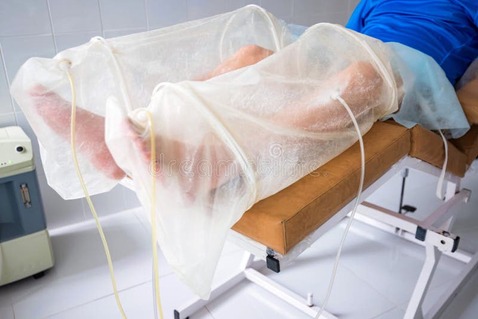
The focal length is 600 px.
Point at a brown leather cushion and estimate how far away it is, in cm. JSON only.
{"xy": [323, 191], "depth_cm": 131.8}
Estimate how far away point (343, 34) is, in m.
1.548
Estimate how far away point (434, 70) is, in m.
1.638
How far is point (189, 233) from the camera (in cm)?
118.6
